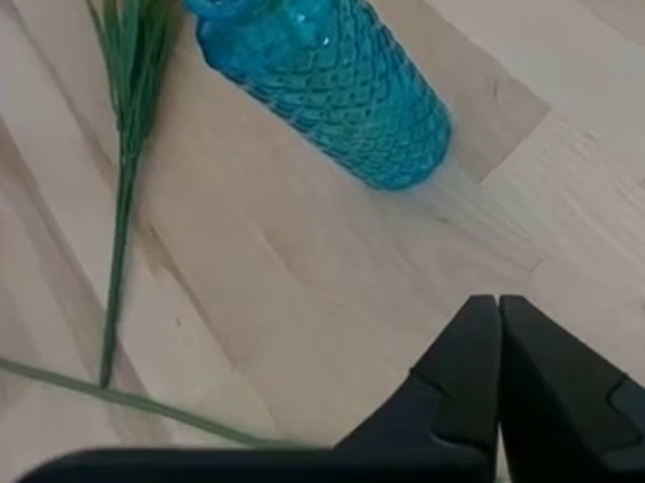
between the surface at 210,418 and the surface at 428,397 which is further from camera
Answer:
the surface at 210,418
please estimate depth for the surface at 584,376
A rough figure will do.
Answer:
about 7 centimetres
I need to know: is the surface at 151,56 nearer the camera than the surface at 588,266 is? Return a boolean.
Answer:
false
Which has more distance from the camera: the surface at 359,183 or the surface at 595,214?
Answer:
the surface at 359,183
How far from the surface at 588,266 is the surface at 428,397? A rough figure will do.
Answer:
about 20 centimetres
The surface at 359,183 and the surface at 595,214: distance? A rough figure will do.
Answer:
about 11 centimetres
